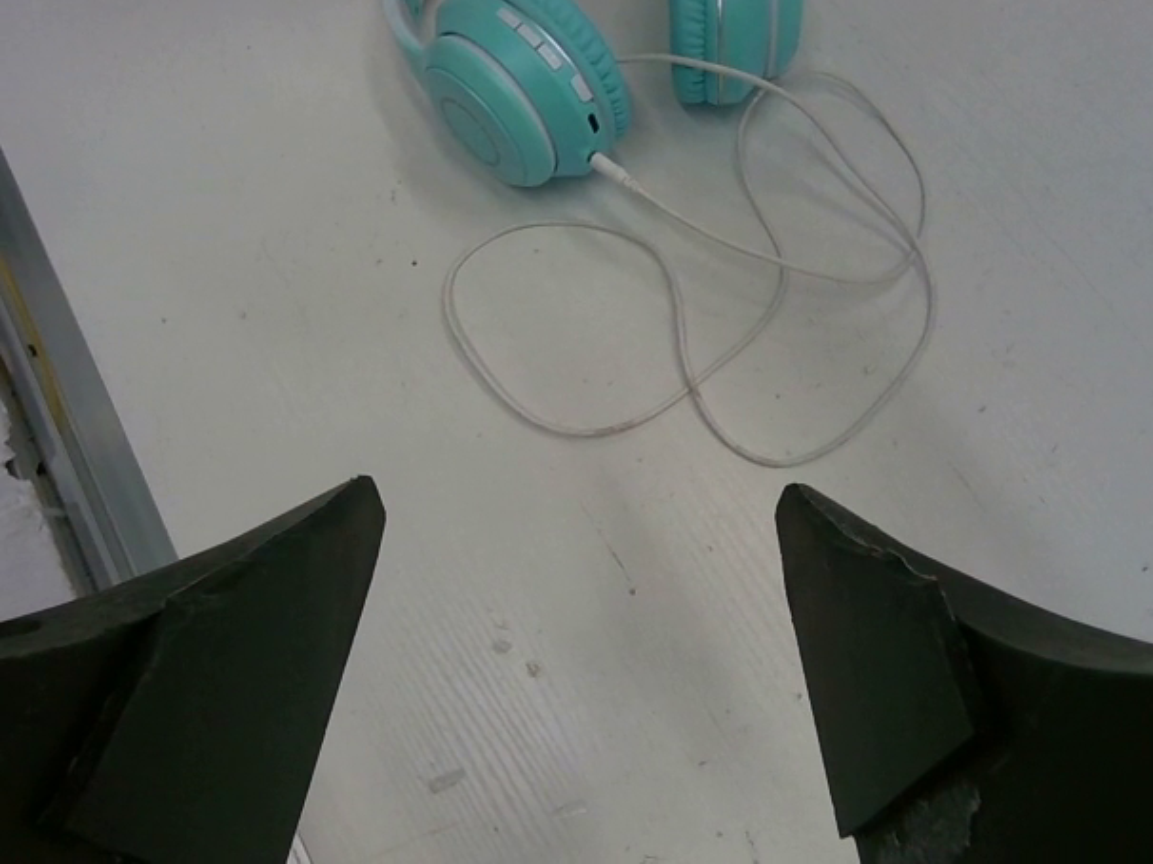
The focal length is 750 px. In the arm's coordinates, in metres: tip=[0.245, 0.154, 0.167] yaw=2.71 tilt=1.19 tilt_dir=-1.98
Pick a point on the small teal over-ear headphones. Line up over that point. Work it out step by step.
Small teal over-ear headphones: pixel (518, 73)
Spot straight below the gripper: (616, 575)
Error right in the picture ≈ -0.034 m
Error up in the picture ≈ 0.178 m
Picture right, in the arm's axes = (cos(yaw), sin(yaw)) = (cos(2.71), sin(2.71)) = (-0.908, 0.418)
Picture up, in the arm's axes = (-sin(yaw), cos(yaw)) = (-0.418, -0.908)
Move = error right · picture right + error up · picture up = -0.034 · (-0.908, 0.418) + 0.178 · (-0.418, -0.908) = (-0.044, -0.176) m
Goal = tip + move = (0.245, 0.154) + (-0.044, -0.176) = (0.201, -0.022) m
Length of the move = √((-0.044)² + (-0.176)²) = 0.181 m
Lined up to begin with (within 0.02 m)? 0.181 ≥ 0.02, so no
